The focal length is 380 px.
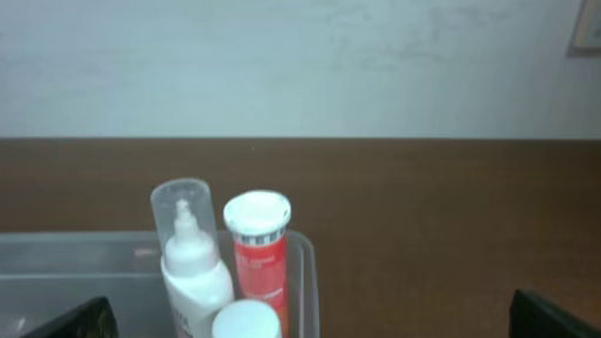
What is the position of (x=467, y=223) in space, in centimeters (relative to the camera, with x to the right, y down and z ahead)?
(18.5, 6.0, 41.7)

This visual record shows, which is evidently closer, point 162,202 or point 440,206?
point 162,202

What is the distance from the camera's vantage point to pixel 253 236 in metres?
0.18

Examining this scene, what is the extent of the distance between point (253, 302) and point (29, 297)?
0.659ft

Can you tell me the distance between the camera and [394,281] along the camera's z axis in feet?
1.11

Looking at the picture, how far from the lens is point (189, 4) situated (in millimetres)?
561

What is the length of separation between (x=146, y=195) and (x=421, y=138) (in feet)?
1.43

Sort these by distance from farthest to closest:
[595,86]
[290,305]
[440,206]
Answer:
1. [595,86]
2. [440,206]
3. [290,305]

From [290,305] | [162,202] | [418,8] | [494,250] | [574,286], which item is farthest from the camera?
[418,8]

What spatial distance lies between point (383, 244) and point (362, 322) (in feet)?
0.35

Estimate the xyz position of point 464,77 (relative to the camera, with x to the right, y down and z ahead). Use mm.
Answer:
(254, -141, 590)

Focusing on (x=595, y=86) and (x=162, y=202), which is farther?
(x=595, y=86)

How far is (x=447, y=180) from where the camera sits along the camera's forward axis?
505 millimetres

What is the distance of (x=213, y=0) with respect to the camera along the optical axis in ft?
1.83

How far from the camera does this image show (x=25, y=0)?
1.867 ft

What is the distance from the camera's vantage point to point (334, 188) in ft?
1.62

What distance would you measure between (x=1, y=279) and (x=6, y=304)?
0.03m

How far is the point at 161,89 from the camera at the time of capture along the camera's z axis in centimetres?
62.3

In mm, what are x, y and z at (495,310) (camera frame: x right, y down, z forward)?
(161, 117, 308)

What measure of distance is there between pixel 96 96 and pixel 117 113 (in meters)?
0.04

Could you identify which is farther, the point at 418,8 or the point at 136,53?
the point at 136,53

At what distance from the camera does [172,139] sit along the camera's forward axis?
2.145 feet

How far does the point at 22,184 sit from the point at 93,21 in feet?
0.87
